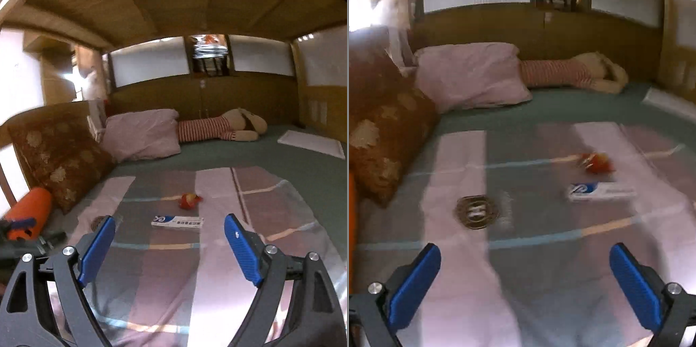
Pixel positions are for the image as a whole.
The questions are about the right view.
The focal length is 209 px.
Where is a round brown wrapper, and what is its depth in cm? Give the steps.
Location: (477, 209)
Opposite edges: (455, 215), (498, 209)
Size in the image = √((498 − 455)² + (215 − 209)²) = 43 px
Physical size ≈ 7.9 cm
Depth = focal length × physical size ÷ size in the image = 209 × 7.9 ÷ 43 = 38.4 cm
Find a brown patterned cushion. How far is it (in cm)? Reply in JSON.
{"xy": [354, 115], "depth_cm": 31.9}
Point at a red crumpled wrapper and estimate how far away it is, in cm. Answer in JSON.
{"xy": [597, 164], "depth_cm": 42.0}
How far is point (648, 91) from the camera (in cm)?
105.0
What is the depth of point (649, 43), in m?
1.133
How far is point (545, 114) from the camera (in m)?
0.689
